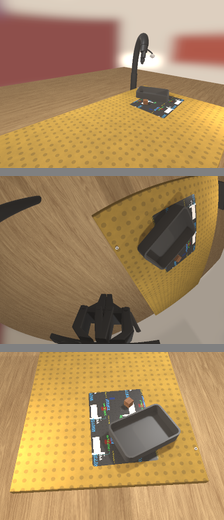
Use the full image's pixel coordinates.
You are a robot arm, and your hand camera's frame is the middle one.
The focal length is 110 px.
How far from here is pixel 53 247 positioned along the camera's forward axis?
1.11 meters

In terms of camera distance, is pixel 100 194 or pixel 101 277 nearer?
pixel 100 194

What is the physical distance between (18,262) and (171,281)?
1.72 m

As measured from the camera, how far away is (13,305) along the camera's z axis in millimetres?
1386

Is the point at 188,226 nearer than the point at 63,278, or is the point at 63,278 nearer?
the point at 188,226

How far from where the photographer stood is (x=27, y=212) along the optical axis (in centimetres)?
77.6

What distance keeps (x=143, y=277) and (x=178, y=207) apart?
354 mm

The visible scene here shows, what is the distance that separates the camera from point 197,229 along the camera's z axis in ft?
1.36

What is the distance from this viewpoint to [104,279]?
167.0cm

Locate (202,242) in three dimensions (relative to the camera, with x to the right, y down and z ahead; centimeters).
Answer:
(58.3, -11.9, 50.3)

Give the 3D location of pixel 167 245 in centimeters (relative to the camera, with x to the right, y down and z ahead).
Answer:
(24.0, -6.4, 41.2)

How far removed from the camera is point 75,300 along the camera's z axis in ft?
5.85

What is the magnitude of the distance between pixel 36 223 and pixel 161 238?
1169 millimetres

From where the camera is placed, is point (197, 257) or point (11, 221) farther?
point (11, 221)

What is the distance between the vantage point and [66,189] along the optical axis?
800 mm

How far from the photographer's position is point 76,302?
1809mm

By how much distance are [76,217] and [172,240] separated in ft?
3.09
